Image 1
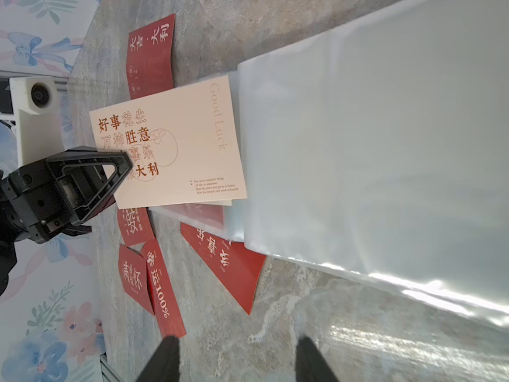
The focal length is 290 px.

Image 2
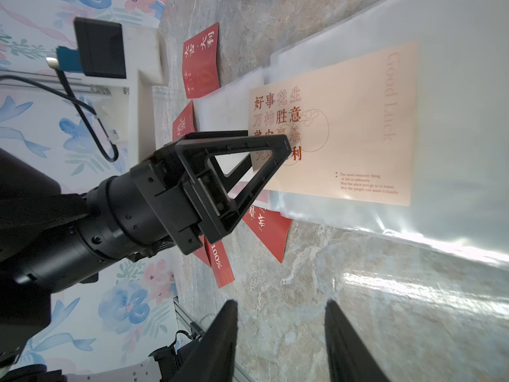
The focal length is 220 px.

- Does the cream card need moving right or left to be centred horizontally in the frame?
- Left
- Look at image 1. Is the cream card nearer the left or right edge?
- Left
